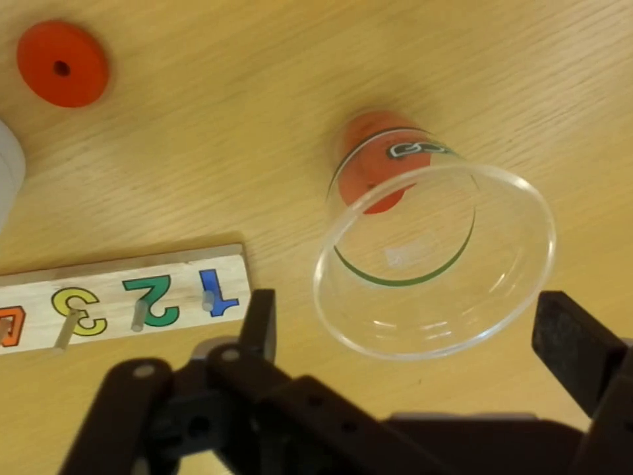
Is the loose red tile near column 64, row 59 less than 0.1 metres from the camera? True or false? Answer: false
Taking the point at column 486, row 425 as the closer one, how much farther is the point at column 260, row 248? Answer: 0.209 metres
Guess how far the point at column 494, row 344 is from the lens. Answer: 0.389 metres
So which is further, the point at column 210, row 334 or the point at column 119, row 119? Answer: the point at column 210, row 334
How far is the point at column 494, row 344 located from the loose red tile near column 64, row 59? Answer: 0.350 metres
